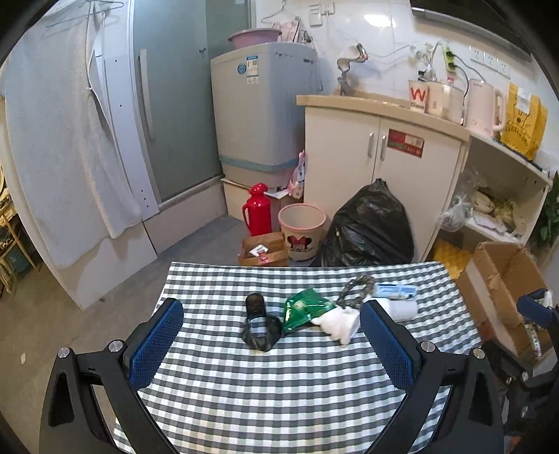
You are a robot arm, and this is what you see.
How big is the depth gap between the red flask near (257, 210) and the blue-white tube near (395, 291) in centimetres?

approx. 75.8 cm

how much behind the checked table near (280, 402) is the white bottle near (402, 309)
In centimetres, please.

approx. 6.4 cm

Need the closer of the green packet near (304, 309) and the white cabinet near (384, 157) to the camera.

the green packet

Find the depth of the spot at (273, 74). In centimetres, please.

approx. 74.1 cm

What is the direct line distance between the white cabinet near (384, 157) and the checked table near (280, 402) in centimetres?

approx. 86.0 cm

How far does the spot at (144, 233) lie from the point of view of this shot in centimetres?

approx. 105.5 cm

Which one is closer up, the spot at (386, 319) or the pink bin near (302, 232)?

the spot at (386, 319)

